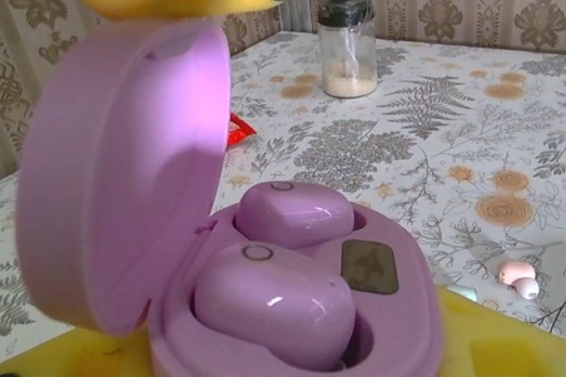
Let me know the length of the earbud at pixel (264, 293). Report lengths in millimeters. Roughly is fine. Just the number. -> 20
Who's farther from the camera here, the earbud at pixel (264, 293) or the lilac charging case? -> lilac charging case
